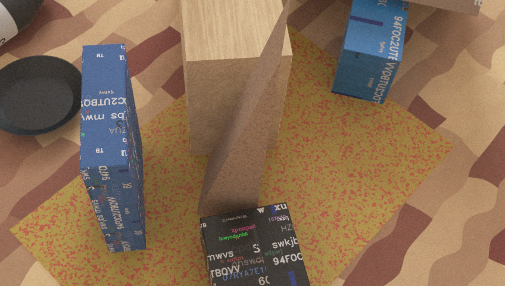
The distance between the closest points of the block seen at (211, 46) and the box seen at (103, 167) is 4.1 centimeters.
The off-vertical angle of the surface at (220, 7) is 90°.
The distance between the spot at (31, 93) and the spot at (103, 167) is 22.0 centimeters.
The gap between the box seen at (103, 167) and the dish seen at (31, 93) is 3.7 centimeters.
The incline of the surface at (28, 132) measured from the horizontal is 39°.
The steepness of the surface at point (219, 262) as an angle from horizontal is 0°.
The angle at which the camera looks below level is 58°.
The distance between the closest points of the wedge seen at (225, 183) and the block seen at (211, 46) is 0.8 centimeters.
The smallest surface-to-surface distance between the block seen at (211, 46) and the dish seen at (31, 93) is 8.6 centimeters.
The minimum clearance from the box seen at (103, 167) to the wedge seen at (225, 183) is 4.1 centimeters.
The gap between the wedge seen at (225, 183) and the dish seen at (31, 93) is 11.9 centimeters.
